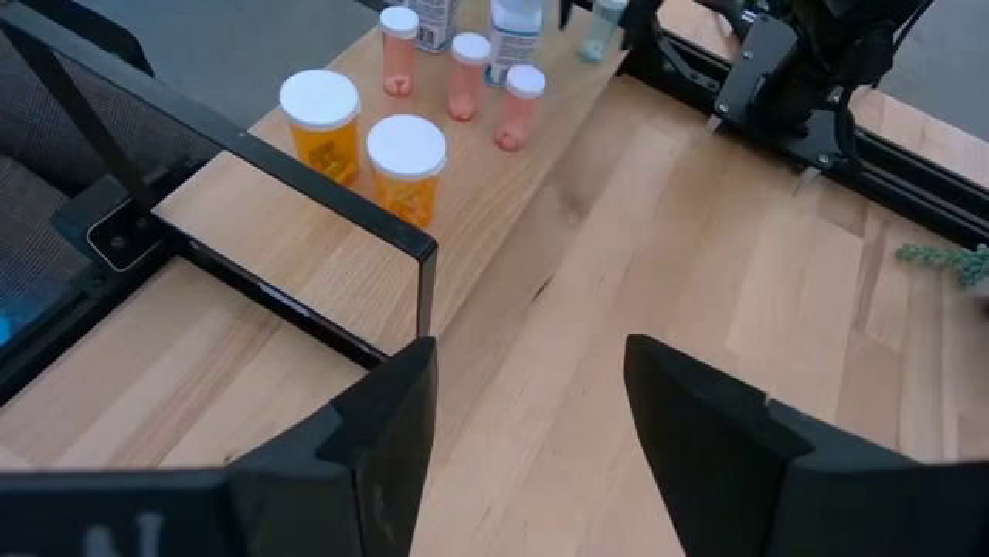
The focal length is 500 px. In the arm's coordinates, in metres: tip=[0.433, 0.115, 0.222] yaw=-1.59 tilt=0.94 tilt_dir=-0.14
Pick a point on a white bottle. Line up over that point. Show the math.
White bottle: pixel (516, 33)
Spot straight below the gripper: (449, 508)
Gap right in the picture ≈ 0.026 m
Gap up in the picture ≈ 0.316 m
Picture right, in the arm's axes = (cos(yaw), sin(yaw)) = (cos(-1.59), sin(-1.59)) = (-0.019, -1.000)
Picture up, in the arm's axes = (-sin(yaw), cos(yaw)) = (1.000, -0.019)
Move = gap right × picture right + gap up × picture up = 0.026 × (-0.019, -1.000) + 0.316 × (1.000, -0.019) = (0.316, -0.032) m
Target = tip + move = (0.433, 0.115) + (0.316, -0.032) = (0.749, 0.083) m
Length of the move = √(0.316² + (-0.032)²) = 0.318 m
Lined up already (within 0.02 m)? 0.318 ≥ 0.02, so no
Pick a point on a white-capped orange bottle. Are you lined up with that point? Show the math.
White-capped orange bottle: pixel (527, 79)
Spot straight below the gripper: (449, 508)
Gap right in the picture ≈ 0.031 m
Gap up in the picture ≈ 0.255 m
Picture right, in the arm's axes = (cos(yaw), sin(yaw)) = (cos(-1.59), sin(-1.59)) = (-0.019, -1.000)
Picture up, in the arm's axes = (-sin(yaw), cos(yaw)) = (1.000, -0.019)
Move = gap right × picture right + gap up × picture up = 0.031 × (-0.019, -1.000) + 0.255 × (1.000, -0.019) = (0.254, -0.036) m
Target = tip + move = (0.433, 0.115) + (0.254, -0.036) = (0.687, 0.079) m
Length of the move = √(0.254² + (-0.036)²) = 0.257 m
Lined up (within 0.02 m)? 0.257 ≥ 0.02, so no
